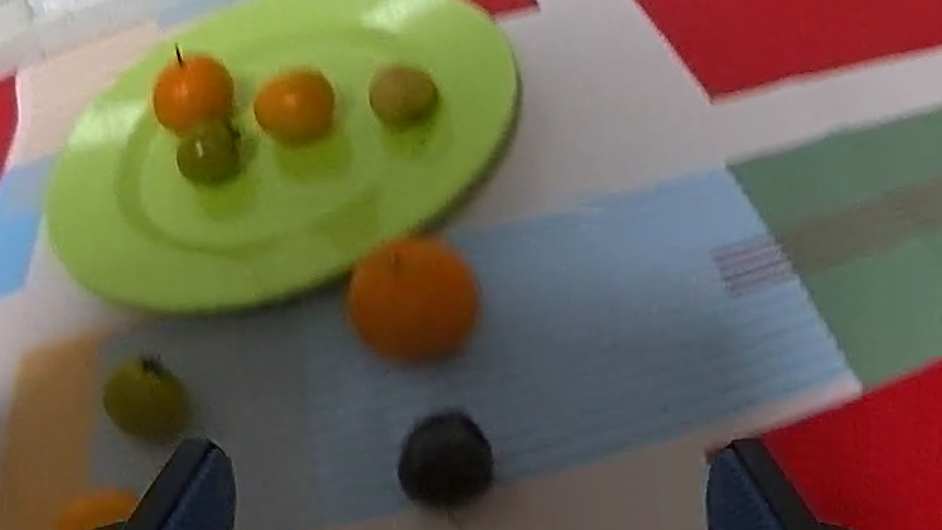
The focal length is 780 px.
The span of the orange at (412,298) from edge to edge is 4cm.
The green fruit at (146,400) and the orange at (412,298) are 9cm apart.
